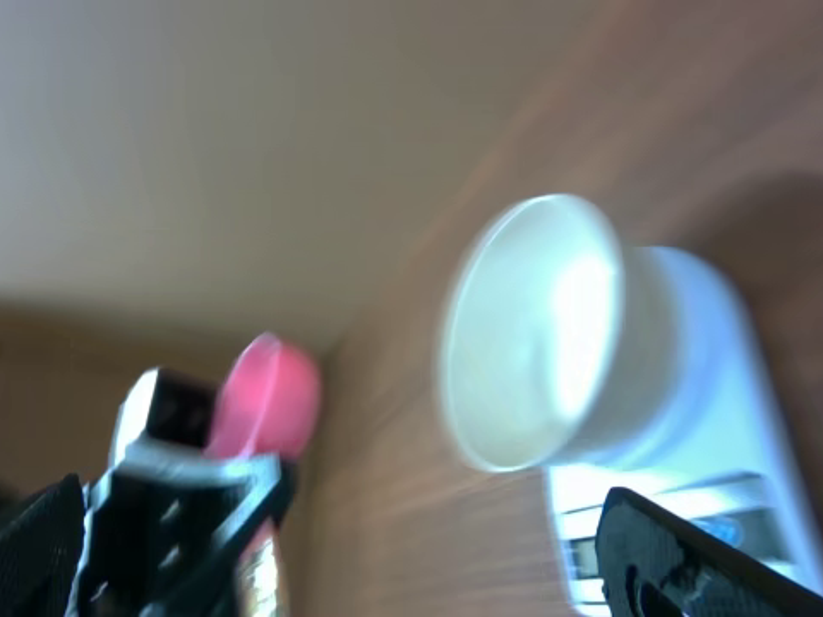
end effector to the pink scoop at (266, 408) axial ... 151 mm
end effector to the white bowl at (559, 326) axial ... 274 mm
end effector to the white scale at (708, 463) axial ... 151 mm
required lateral move for the pink scoop at (266, 408) ... left
sideways offset of the white scale from fingertips ... 185 mm right
end effector lateral offset to the white bowl ... 149 mm right
